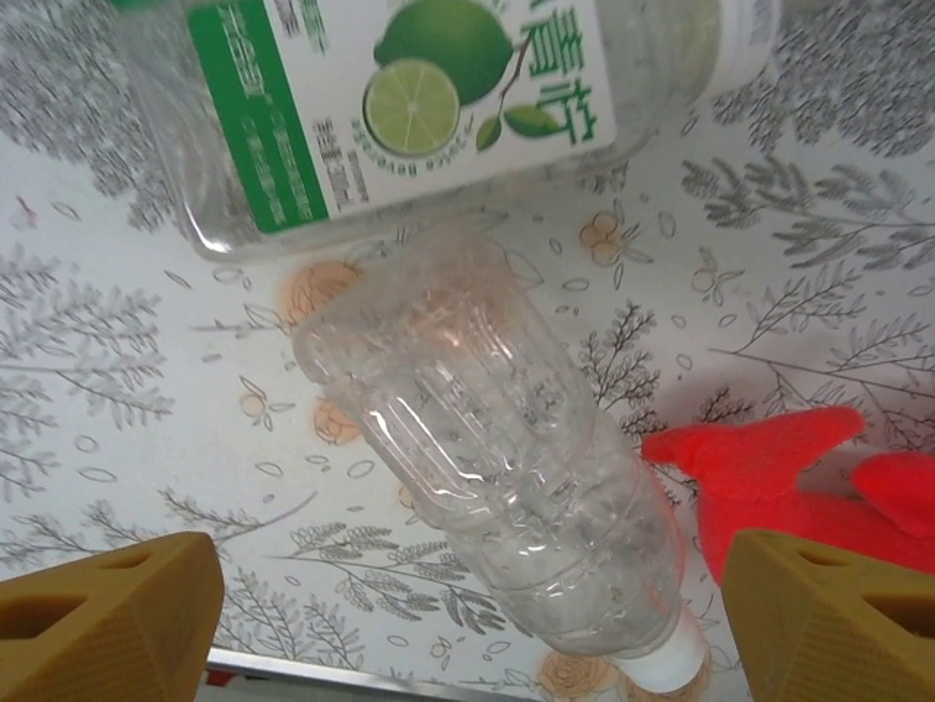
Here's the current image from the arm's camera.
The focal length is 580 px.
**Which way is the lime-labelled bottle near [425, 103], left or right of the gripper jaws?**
Looks like left.

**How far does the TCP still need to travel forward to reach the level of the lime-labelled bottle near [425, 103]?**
About 8.1 cm along the axis.

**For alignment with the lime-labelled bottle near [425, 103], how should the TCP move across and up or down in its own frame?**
The gripper should go 1.1 cm to the left and 6.4 cm up.

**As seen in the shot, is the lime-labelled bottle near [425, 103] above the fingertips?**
Yes.

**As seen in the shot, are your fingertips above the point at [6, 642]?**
Yes.

